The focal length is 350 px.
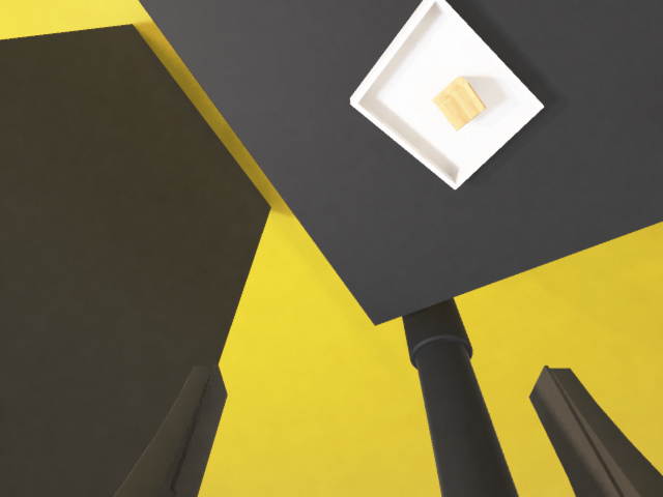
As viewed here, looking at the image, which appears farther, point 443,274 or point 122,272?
point 122,272

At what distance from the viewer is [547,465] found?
212.6 centimetres

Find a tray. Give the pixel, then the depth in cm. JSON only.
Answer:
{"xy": [429, 75], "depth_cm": 31.3}

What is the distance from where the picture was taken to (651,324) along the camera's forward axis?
1.417m

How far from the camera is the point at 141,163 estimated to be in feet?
2.267

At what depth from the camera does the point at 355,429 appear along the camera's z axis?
1.937 metres

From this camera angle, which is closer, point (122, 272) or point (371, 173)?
point (371, 173)

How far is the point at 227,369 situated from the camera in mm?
1653

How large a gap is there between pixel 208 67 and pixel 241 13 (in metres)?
0.054

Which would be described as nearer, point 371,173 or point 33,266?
point 371,173

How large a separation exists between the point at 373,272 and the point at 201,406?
369 millimetres

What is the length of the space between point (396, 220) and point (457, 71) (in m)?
0.158

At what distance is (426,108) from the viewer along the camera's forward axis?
0.329 meters

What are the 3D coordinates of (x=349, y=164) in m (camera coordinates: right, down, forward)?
(0.019, -0.087, 0.365)

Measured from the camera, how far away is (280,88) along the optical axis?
0.325 m

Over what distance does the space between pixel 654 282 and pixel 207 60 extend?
1.644 m

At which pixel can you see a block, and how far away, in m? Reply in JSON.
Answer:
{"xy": [459, 103], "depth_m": 0.298}

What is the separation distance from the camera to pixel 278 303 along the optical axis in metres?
1.400

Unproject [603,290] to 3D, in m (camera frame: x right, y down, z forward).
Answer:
(1.017, 0.157, 1.319)
